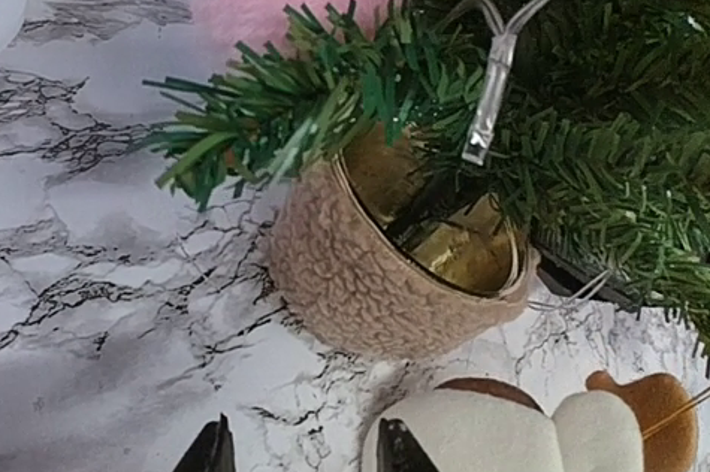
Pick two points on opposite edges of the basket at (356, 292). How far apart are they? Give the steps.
Real span ≈ 9.5 cm
Edges: (275, 226), (495, 325)
Span in the image = √((495 − 275)² + (325 − 226)²) = 241 px
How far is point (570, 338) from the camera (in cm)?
29.2
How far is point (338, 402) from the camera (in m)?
0.187
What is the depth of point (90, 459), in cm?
13.0
